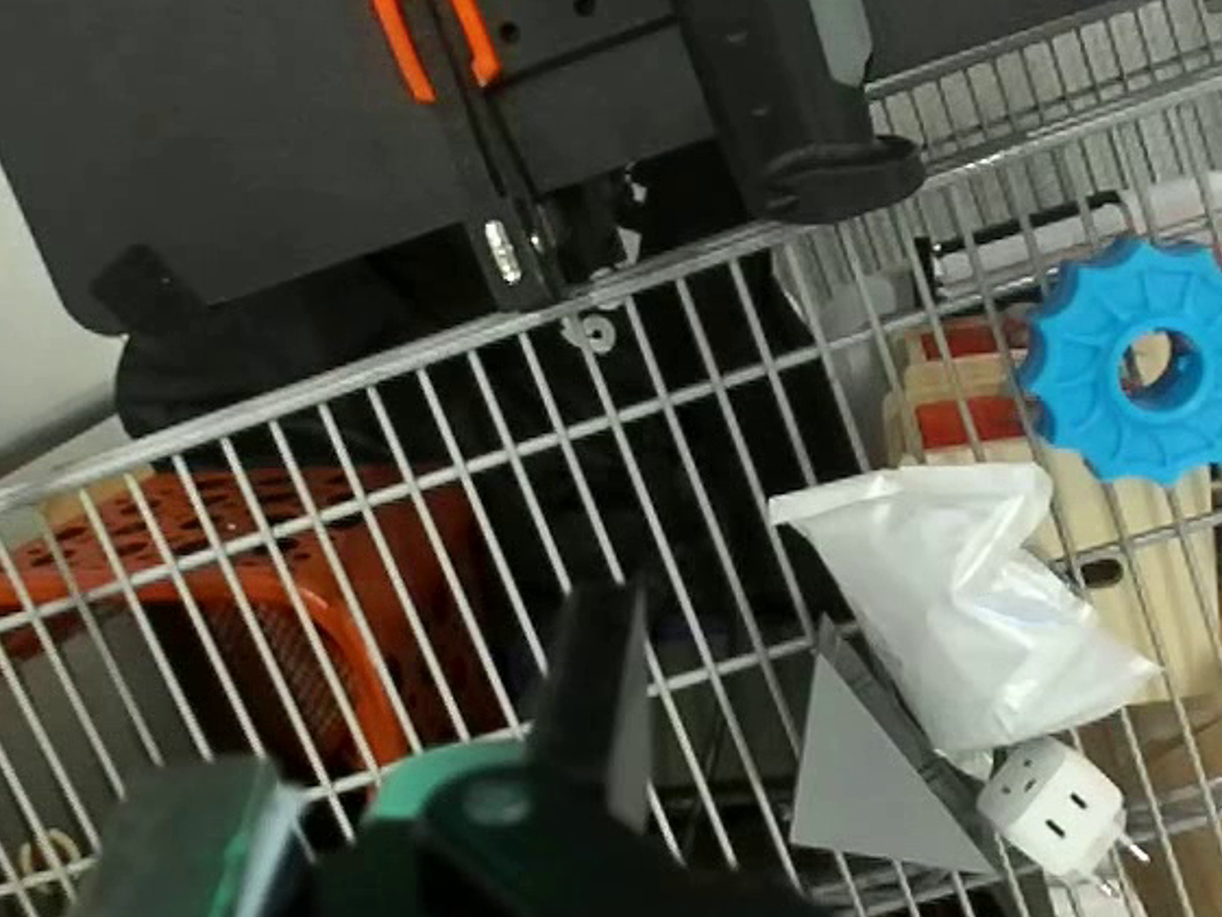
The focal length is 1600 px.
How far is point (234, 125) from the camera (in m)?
0.556
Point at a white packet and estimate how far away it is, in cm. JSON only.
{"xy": [1007, 663], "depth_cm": 57.2}
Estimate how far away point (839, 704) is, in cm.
58.9
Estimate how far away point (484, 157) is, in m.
0.532
